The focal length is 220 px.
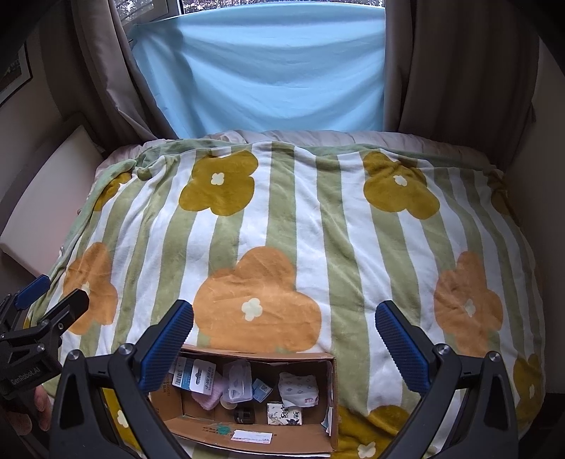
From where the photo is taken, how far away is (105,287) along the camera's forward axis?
357 mm

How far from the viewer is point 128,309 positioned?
357 millimetres

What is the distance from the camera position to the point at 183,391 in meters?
0.286
